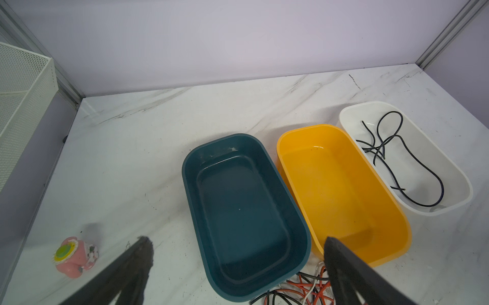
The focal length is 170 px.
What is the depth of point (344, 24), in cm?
49.4
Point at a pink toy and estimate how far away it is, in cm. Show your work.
Location: (75, 257)
Endpoints: (58, 247), (91, 267)
Size in pixels = √((91 - 58)² + (267 - 247)²) = 39 px
Actual size ≈ 5.9 cm
Depth = focal length × actual size / size in pixels = 170 × 5.9 / 39 = 25.7 cm
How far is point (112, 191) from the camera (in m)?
0.357
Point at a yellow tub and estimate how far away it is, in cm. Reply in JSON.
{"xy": [350, 210], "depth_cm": 34.5}
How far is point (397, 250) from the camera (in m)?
0.258
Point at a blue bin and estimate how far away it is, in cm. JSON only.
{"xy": [252, 231], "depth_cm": 32.0}
